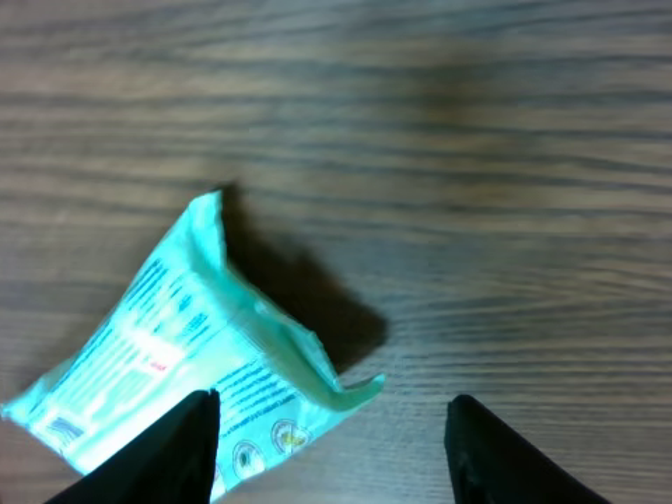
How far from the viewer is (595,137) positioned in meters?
0.116

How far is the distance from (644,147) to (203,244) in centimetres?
11.9

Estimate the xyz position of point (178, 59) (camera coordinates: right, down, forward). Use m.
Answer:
(-0.043, -0.052, 0.122)

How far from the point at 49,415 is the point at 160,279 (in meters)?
0.073

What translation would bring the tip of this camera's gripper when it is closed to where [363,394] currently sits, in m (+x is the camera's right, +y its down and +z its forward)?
(0.009, 0.009, 0.044)

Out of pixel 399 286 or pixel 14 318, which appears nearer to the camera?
pixel 399 286

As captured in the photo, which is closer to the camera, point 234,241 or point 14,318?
point 234,241

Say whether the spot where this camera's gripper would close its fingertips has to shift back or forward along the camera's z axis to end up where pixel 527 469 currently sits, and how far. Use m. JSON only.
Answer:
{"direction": "back", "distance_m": 0.033}

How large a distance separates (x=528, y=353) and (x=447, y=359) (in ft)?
0.082

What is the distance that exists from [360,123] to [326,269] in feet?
0.147

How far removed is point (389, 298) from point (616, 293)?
6.5 cm

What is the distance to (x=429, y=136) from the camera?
0.121m

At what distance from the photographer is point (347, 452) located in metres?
0.169

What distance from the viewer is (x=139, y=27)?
12.1 cm

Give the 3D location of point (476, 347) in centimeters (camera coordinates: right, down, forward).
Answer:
(4.5, 3.0, 14.4)

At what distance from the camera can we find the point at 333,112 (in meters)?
0.122

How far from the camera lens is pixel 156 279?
12.8 centimetres

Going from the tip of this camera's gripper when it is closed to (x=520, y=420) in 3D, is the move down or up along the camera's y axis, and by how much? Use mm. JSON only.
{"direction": "down", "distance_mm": 22}

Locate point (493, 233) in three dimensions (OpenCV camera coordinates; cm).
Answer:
(4.5, -0.5, 12.9)

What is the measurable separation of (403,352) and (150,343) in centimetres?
7.8

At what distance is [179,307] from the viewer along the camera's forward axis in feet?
0.415

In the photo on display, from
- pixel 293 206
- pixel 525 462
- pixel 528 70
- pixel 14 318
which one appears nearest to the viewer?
pixel 525 462

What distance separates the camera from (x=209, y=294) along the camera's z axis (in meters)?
0.123

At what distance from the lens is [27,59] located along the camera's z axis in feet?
0.421

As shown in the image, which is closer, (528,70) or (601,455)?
(528,70)

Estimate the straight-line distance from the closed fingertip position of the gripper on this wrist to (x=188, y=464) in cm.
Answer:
3.0

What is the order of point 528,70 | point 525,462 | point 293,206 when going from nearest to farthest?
point 525,462 < point 528,70 < point 293,206
